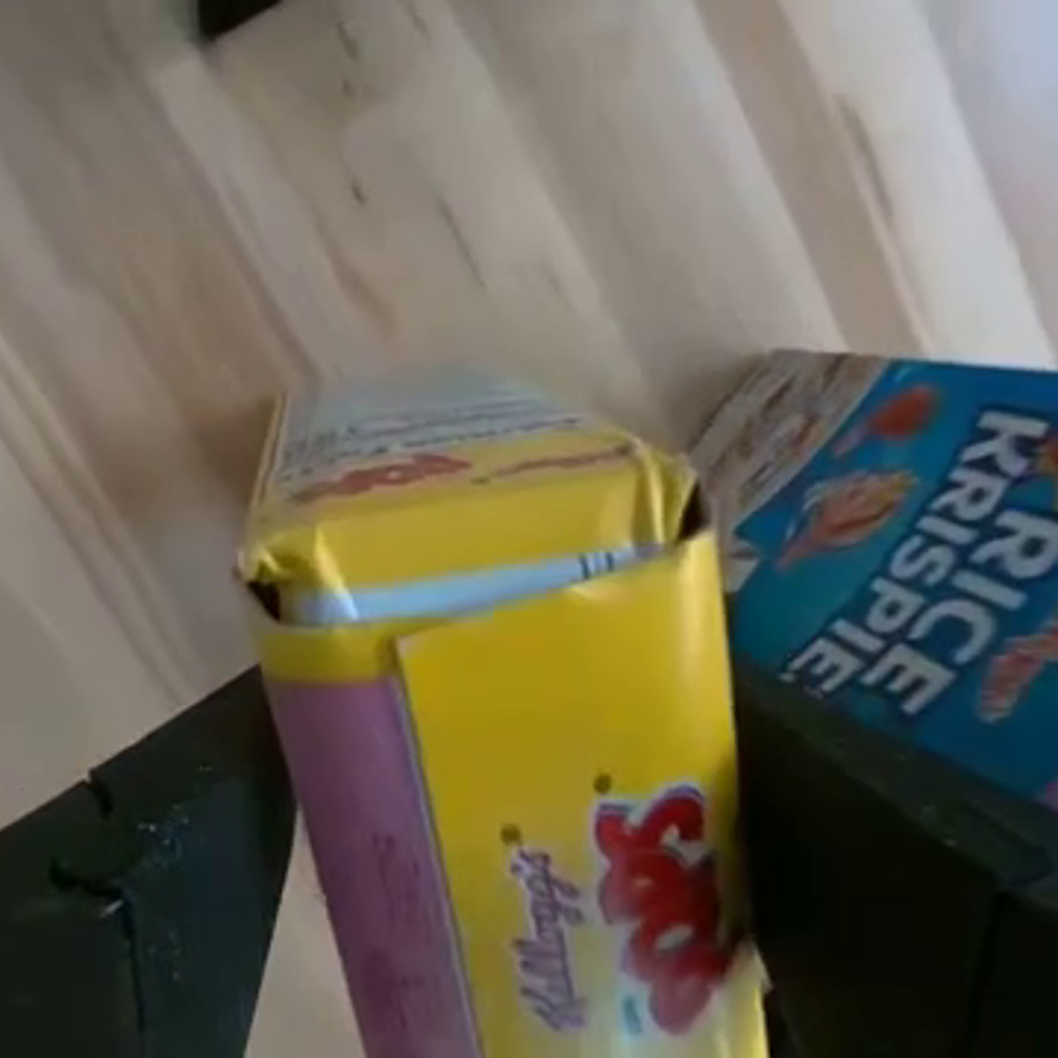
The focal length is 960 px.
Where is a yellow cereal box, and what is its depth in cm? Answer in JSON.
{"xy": [480, 562], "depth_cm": 7.8}
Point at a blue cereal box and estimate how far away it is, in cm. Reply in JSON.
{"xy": [1030, 545], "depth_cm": 11.7}
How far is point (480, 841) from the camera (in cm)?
8.2
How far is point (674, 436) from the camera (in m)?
0.210
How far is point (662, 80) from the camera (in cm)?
19.3
